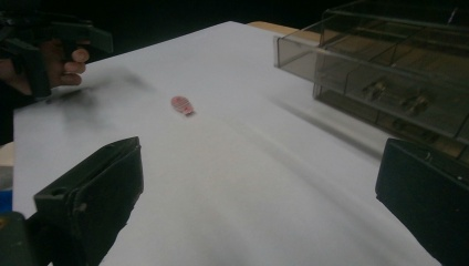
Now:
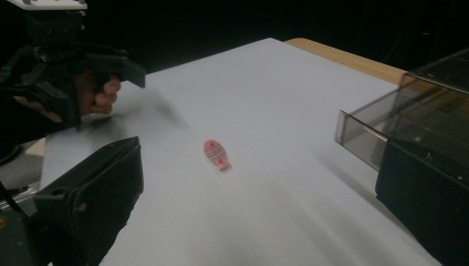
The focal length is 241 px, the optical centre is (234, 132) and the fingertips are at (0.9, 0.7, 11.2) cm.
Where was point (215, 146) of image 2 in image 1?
[181, 99]
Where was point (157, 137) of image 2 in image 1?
[128, 101]
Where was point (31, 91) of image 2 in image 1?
[2, 47]
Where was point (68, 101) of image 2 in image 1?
[39, 52]
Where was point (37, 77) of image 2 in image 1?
[5, 36]
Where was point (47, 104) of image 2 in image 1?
[17, 58]
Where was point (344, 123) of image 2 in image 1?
[277, 46]
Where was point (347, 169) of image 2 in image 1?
[294, 104]
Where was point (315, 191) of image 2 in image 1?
[268, 120]
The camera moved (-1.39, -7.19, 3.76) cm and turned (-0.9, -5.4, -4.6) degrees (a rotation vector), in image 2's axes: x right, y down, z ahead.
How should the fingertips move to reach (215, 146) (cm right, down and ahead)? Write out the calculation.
Match in image 1: (181, 99)
Lens distortion: small
With the camera's turn undone = (181, 99) rotated by (0.9, 5.4, 4.6) degrees = (207, 92)
Parallax in y = 92 - 146 = -54 px
Pixels from centre = 92 - 132 = -40 px
Depth = (focal length * move down - pixels from centre * move ahead) / parallax = (241 * (-7.19) - (-40) * 3.76) / (-54) = (-1732.79 - (-150.4)) / (-54) = -1582.39 / (-54) = 29.3 cm
Right of the camera ~ -2.2 cm
Down from the camera ~ 1.6 cm
From the fingertips = (right, down, depth) - fingertips = (-2.2, 1.6, 29.3) - (0.9, 0.7, 11.2) = (-3.1, 0.9, 18.1) cm
If I closed now, would that point be between the fingertips? no
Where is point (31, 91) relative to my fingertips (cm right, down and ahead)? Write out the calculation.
Match in image 1: (2, 47)
Lens distortion: small
With the camera's turn undone = (2, 47) rotated by (0.9, 5.4, 4.6) degrees = (48, 33)
Parallax in y = 33 - 91 = -58 px
Pixels from centre = 33 - 132 = -99 px
Depth = (focal length * move down - pixels from centre * move ahead) / parallax = (241 * (-7.19) - (-99) * 3.76) / (-58) = (-1732.79 - (-372.24)) / (-58) = -1360.55 / (-58) = 23.5 cm
Right of the camera ~ -20.0 cm
Down from the camera ~ -4.0 cm
From the fingertips = (right, down, depth) - fingertips = (-20.0, -4.0, 23.5) - (0.9, 0.7, 11.2) = (-20.9, -4.7, 12.3) cm
If I closed now, would that point be between the fingertips? no
